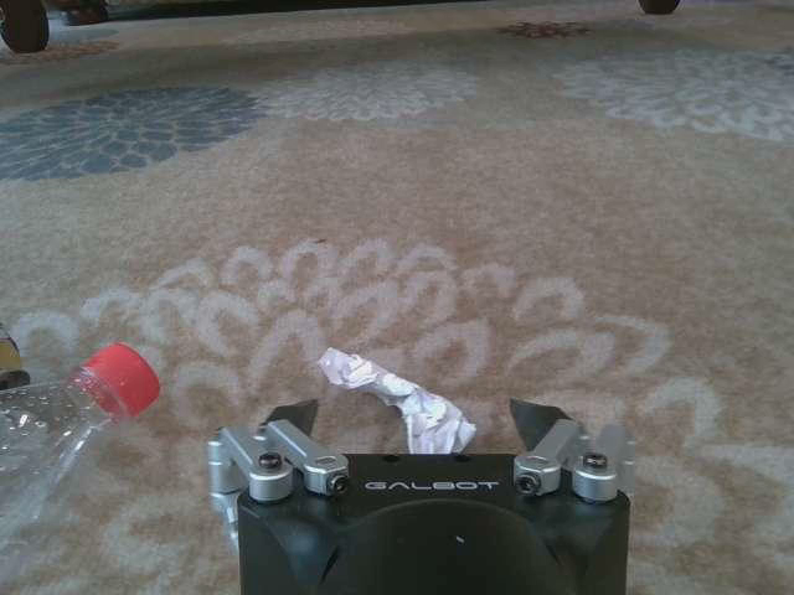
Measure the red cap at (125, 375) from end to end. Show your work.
Real size ≈ 3.1 cm
Edge pixels: (101, 350), (150, 402)
Apparent size = √((150 − 101)² + (402 − 350)²) = 71 px
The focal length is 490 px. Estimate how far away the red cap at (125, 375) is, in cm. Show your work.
Depth = focal length × real size / apparent size = 490 × 3.1 / 71 = 21.4 cm
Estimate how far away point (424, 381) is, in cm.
24.6
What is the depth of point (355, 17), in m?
1.35
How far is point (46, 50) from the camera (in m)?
1.15
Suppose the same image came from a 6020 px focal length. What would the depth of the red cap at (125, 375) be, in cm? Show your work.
Depth = focal length × real size / apparent size = 6020 × 3.1 / 71 = 262.8 cm
